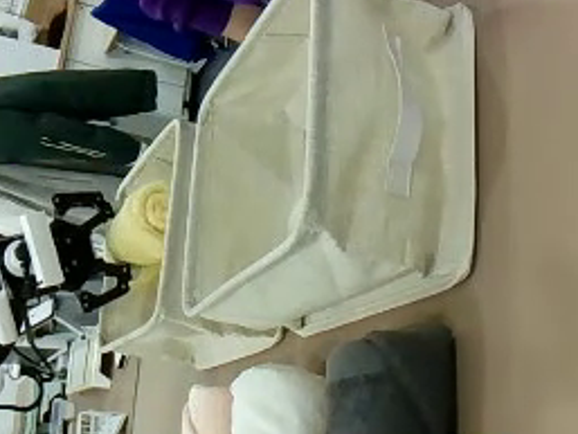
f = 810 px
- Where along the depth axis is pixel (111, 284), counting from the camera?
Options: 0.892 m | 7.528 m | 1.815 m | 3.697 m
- 0.892 m
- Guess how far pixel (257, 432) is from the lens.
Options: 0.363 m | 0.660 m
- 0.660 m
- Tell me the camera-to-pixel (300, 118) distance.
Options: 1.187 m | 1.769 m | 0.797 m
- 0.797 m
